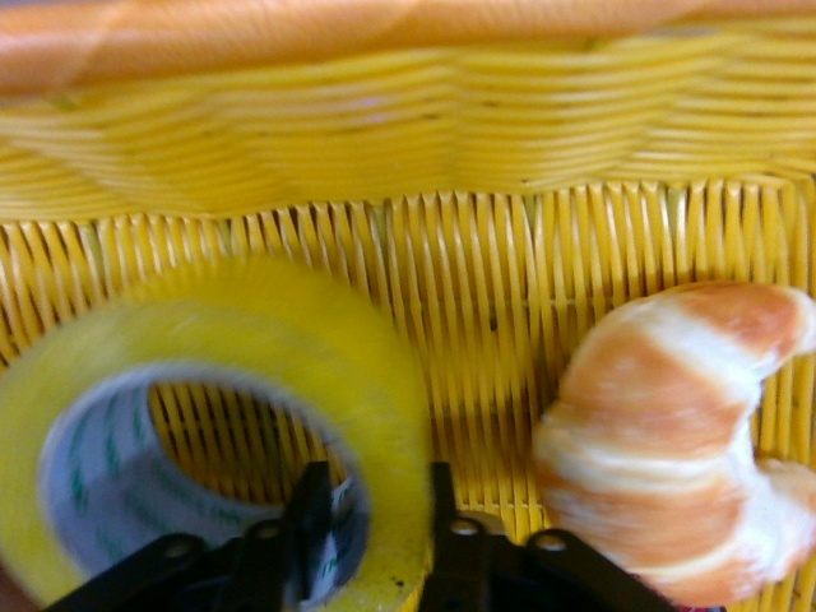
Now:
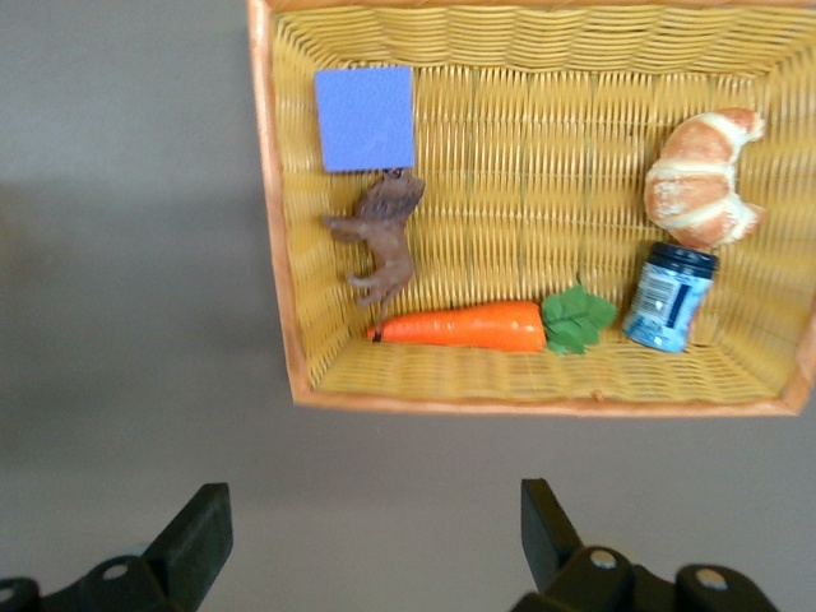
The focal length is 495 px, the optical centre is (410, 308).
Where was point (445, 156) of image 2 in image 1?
hidden
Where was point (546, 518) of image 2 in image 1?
on the gripper
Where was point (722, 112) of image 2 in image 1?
[705, 307]
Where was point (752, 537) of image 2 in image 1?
out of view
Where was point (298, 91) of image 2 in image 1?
out of view
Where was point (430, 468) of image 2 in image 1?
out of view
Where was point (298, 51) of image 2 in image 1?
out of view
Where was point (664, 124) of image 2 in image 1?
[570, 300]
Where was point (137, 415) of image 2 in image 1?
out of view
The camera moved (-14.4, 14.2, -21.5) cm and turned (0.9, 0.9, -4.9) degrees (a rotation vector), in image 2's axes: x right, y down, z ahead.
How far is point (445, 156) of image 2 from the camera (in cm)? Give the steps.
In image 1: hidden, so can't triangulate
Depth ≈ 37.8 cm
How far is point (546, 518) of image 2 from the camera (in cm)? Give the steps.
In image 1: it moves with the camera, so can't triangulate
Depth ≈ 12.4 cm
